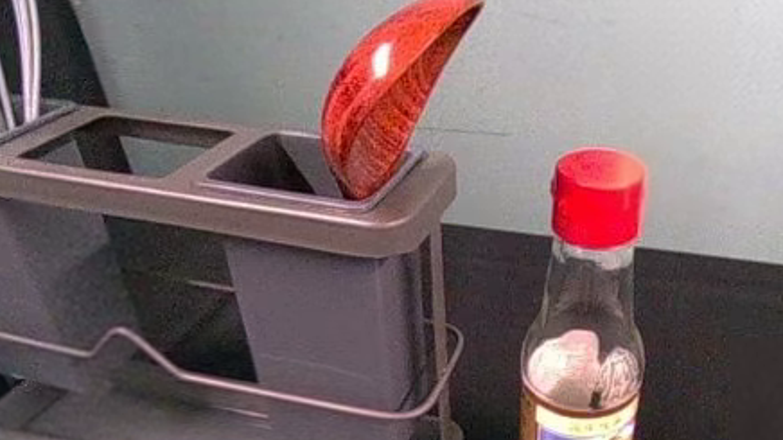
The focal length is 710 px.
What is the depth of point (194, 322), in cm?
44.0
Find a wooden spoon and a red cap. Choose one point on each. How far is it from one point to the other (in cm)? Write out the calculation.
Wooden spoon: at (383, 85), depth: about 17.1 cm
Red cap: at (598, 182), depth: about 21.4 cm
Offset in the image plane: about 6.0 cm
Depth offset = 21.4 - 17.1 = 4.3 cm
Straight-line distance = sqrt(offset in the image plane^2 + depth offset^2) = sqrt(6.0^2 + 4.3^2) = 7.4 cm
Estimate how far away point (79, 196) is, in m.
0.233
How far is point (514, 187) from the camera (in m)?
0.847
